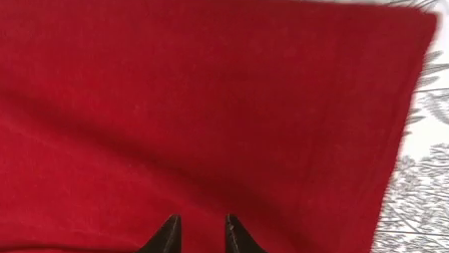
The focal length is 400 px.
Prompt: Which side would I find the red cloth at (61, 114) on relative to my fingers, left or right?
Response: Left

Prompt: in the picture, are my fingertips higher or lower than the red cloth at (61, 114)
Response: Lower

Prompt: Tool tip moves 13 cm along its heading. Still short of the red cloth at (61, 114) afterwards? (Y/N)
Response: N

